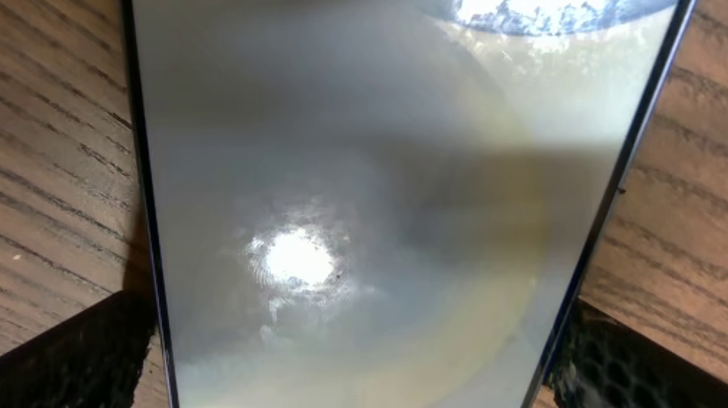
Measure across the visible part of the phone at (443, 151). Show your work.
Actual size ~ 8.4 cm
Opposite edges: (141, 151), (632, 151)
Size in pixels = 632 - 141 = 491 px
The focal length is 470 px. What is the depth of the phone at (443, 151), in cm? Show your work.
Distance = focal length * actual size / size in pixels = 470 * 8.4 / 491 = 8.0 cm
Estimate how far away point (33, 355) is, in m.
0.066
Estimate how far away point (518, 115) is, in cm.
7.6
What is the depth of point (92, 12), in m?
0.069
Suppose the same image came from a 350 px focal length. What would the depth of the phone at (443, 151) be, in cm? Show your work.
Distance = focal length * actual size / size in pixels = 350 * 8.4 / 491 = 6.0 cm
